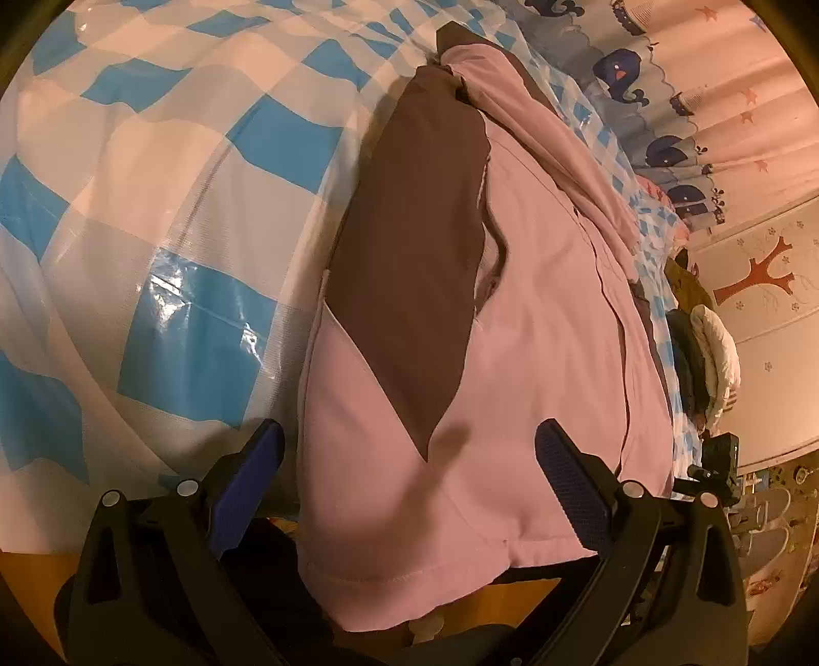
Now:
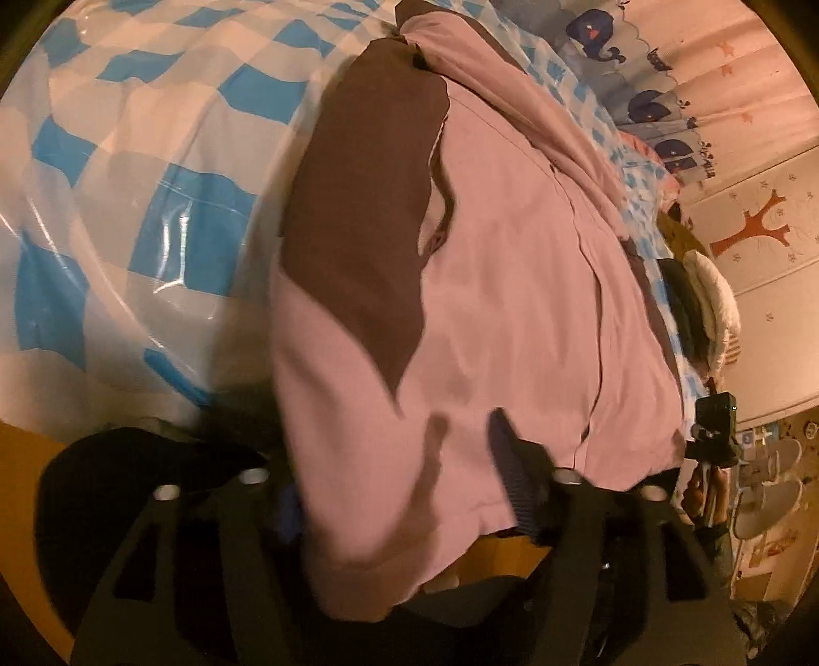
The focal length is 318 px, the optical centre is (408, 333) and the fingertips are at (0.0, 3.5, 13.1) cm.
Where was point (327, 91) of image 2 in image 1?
[367, 139]
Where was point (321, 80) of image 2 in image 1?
[357, 127]
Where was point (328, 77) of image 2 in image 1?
[366, 123]
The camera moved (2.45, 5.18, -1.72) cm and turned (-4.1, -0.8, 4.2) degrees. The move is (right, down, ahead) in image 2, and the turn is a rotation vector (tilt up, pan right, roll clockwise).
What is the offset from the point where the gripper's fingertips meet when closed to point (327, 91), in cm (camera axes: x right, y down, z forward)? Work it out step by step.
Match in image 1: (367, 139)
Lens distortion: too large to triangulate
Estimated depth: about 18.3 cm
Right of the camera: about -6.1 cm
Down from the camera: about -18.3 cm
Offset = (right, down, depth) - fingertips = (-6.1, -18.3, 18.3) - (0.0, 3.5, 13.1) = (-6.1, -21.8, 5.2) cm
Would closing now pinch that exact spot? no
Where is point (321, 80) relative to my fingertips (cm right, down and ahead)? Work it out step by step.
Match in image 1: (357, 127)
Lens distortion: too large to triangulate
Estimated depth: about 18.4 cm
Right of the camera: about -6.9 cm
Down from the camera: about -20.0 cm
Offset = (right, down, depth) - fingertips = (-6.9, -20.0, 18.4) - (0.0, 3.5, 13.1) = (-6.9, -23.5, 5.3) cm
Would closing now pinch that exact spot? no
